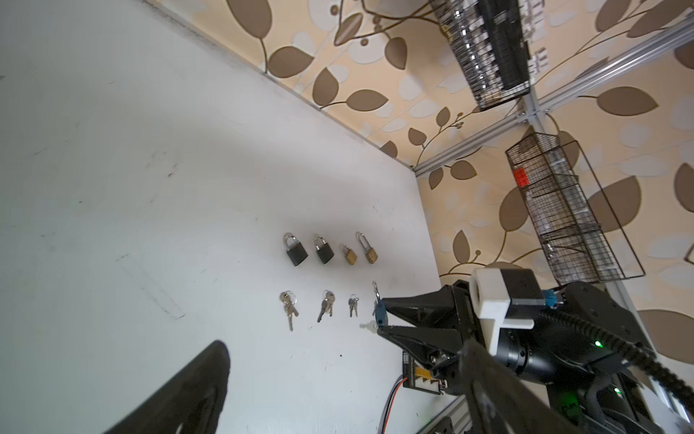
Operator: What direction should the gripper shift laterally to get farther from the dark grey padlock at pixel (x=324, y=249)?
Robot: right
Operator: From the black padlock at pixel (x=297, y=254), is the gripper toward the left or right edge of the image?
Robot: right
